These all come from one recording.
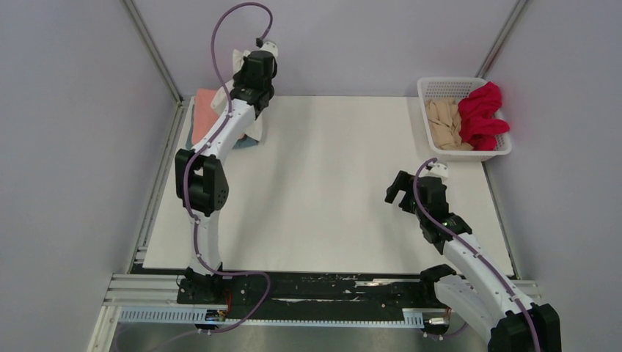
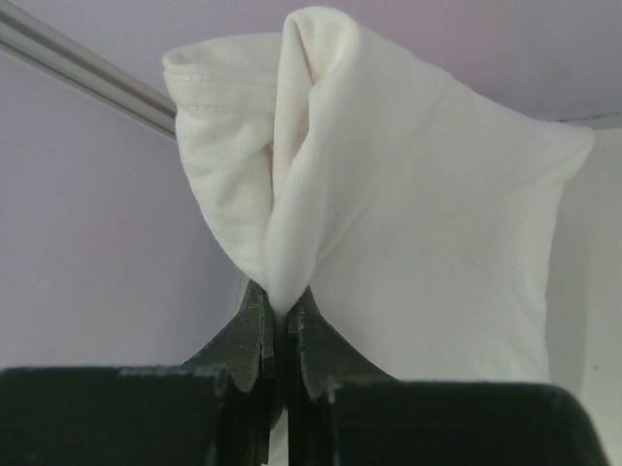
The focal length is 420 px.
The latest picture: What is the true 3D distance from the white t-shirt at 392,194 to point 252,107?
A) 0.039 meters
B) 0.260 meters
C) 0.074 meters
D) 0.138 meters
C) 0.074 meters
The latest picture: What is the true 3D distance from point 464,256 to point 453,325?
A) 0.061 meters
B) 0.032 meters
B) 0.032 meters
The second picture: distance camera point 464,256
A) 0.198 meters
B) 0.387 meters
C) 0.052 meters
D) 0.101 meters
A) 0.198 meters
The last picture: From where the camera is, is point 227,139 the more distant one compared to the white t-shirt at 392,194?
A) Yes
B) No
B) No
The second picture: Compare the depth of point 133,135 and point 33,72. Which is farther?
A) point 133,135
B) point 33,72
A) point 133,135
